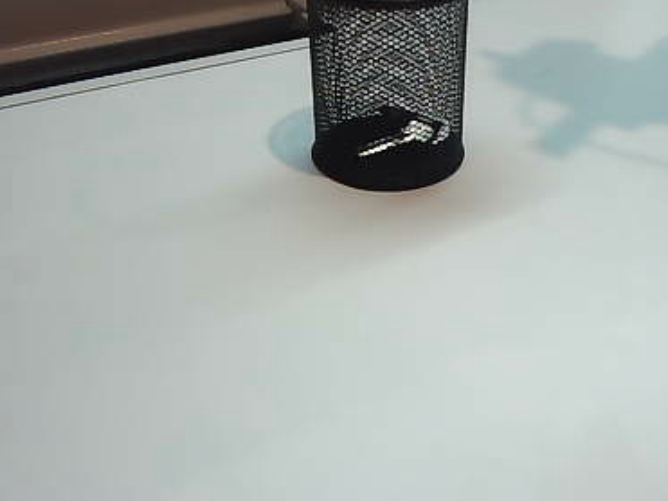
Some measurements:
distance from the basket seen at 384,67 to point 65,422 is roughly 20.7 cm
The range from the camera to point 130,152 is 46.1 cm.
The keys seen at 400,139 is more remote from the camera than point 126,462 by 12.7 cm.
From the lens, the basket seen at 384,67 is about 38.8 cm away.
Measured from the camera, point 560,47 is 56.3 cm away.
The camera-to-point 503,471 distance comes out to 26.4 cm.
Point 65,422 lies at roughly 29.7 cm from the camera.
